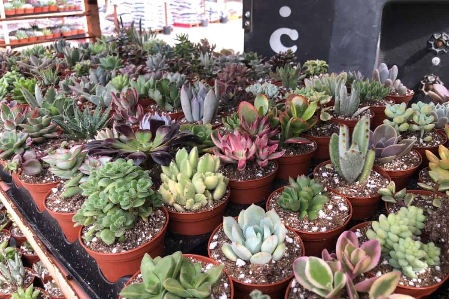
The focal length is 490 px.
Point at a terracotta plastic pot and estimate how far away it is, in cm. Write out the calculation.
Position in the image: (128, 256)
Endpoints: (98, 267), (163, 242)
Size in pixels = sqrt((163 - 98)**2 + (267 - 242)**2) = 70 px
Real size ~ 7.4 cm
Distance from the camera = focal length * real size / size in pixels = 490 * 7.4 / 70 = 51.8 cm
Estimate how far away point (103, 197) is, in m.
0.51
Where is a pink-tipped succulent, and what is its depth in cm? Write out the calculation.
Position in the image: (234, 148)
Endpoints: (210, 137), (254, 158)
Size in pixels = sqrt((254 - 210)**2 + (158 - 137)**2) = 49 px
Real size ~ 6.0 cm
Distance from the camera = focal length * real size / size in pixels = 490 * 6.0 / 49 = 60.0 cm
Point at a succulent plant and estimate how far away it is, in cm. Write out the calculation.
Position in the image: (144, 143)
Endpoints: (90, 147), (198, 138)
Size in pixels = sqrt((198 - 90)**2 + (147 - 138)**2) = 108 px
Real size ~ 13.5 cm
Distance from the camera = focal length * real size / size in pixels = 490 * 13.5 / 108 = 61.2 cm
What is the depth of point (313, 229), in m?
0.54
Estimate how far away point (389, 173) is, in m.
0.63
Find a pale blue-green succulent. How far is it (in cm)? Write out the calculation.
Position in the image: (254, 236)
Endpoints: (227, 236), (285, 235)
Size in pixels = sqrt((285 - 227)**2 + (236 - 235)**2) = 58 px
Real size ~ 5.7 cm
Distance from the camera = focal length * real size / size in pixels = 490 * 5.7 / 58 = 48.2 cm
